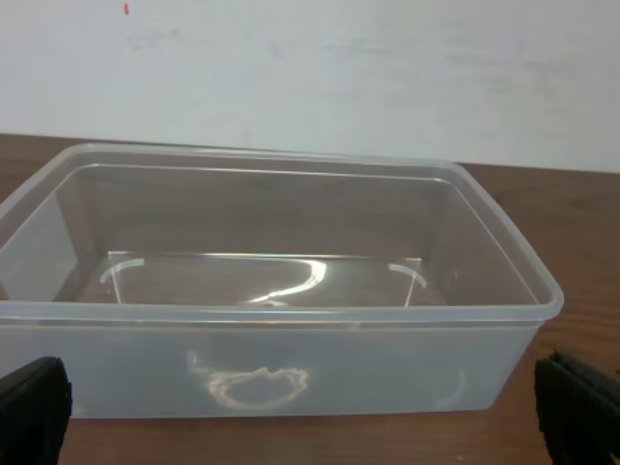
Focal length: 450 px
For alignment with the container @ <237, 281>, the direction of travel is left.
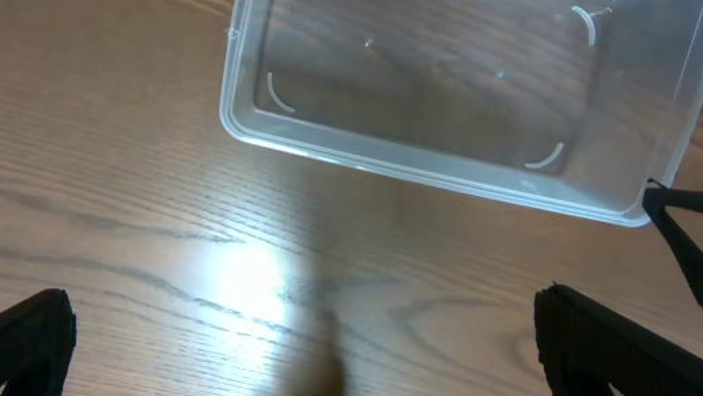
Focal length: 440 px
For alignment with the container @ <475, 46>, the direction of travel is right.
